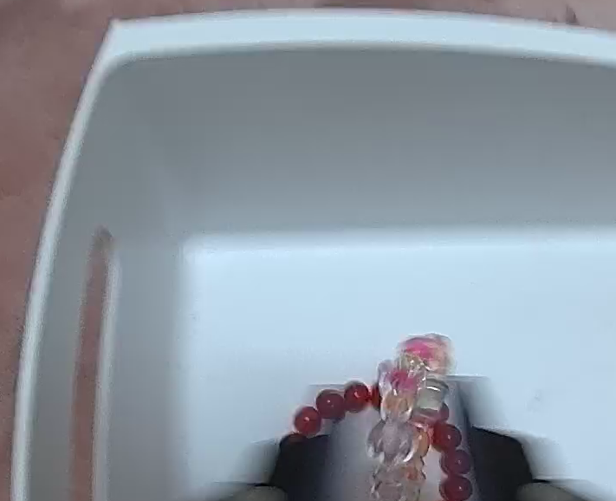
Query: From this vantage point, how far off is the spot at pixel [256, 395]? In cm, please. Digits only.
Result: 19.1
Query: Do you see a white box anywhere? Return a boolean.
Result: true
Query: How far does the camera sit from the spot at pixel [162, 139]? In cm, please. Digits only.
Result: 16.1
